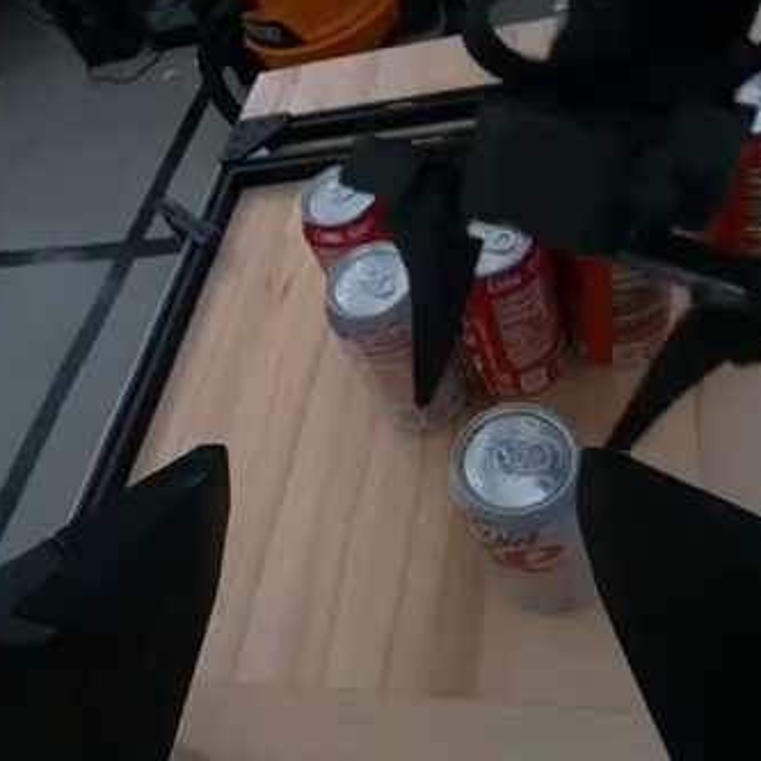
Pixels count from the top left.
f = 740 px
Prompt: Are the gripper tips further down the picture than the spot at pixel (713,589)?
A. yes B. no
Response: B

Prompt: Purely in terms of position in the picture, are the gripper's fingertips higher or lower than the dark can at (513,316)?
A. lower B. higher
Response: A

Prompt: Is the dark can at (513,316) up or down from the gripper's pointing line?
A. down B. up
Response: A

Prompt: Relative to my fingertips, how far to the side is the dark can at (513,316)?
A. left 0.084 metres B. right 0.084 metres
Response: B

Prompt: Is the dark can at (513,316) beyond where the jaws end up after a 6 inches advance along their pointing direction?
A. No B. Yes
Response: B

